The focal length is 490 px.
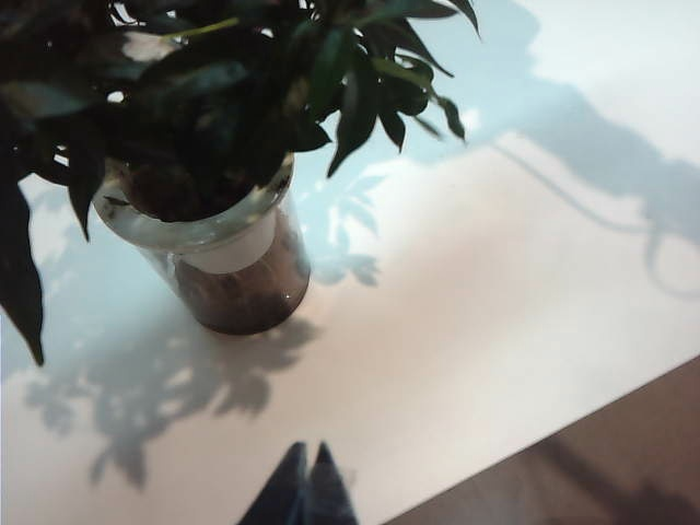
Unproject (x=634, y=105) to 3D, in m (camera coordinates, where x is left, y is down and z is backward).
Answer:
(-0.257, -0.148, -0.466)

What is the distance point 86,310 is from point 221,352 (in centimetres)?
11.5

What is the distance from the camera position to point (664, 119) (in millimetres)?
457

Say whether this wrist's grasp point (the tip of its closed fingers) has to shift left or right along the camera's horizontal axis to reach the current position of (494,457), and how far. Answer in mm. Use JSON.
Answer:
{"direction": "right", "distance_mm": 98}

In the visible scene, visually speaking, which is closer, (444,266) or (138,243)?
(138,243)

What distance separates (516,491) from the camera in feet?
1.03

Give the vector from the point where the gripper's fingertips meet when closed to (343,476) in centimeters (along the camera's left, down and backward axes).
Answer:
(0.1, 10.0, -22.8)

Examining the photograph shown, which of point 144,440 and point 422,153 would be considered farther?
point 422,153

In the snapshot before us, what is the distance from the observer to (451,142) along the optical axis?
0.45 m

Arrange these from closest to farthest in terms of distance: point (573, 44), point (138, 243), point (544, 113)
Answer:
1. point (138, 243)
2. point (544, 113)
3. point (573, 44)

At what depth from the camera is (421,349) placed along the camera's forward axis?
1.185 feet

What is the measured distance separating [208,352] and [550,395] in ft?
0.80

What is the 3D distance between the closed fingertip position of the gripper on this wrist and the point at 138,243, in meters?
0.20

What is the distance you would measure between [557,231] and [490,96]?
0.16 meters

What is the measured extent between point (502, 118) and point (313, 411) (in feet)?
1.03

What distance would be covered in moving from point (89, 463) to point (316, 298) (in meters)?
0.19

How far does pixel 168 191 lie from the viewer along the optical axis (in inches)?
10.47

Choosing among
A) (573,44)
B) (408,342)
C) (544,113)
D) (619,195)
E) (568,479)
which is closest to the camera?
(568,479)

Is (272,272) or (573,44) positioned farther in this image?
(573,44)

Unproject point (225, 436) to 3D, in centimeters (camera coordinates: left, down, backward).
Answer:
(9.0, 11.7, -33.7)

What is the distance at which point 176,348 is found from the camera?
0.37 meters

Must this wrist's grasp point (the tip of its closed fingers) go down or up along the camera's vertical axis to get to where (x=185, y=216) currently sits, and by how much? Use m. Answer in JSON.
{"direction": "up", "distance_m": 0.063}

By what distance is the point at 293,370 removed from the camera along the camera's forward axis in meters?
0.36

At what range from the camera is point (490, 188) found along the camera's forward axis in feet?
1.40

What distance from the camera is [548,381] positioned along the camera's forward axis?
347 millimetres

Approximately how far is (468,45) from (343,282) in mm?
298

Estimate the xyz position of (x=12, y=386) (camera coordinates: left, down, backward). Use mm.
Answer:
(250, 89, -359)
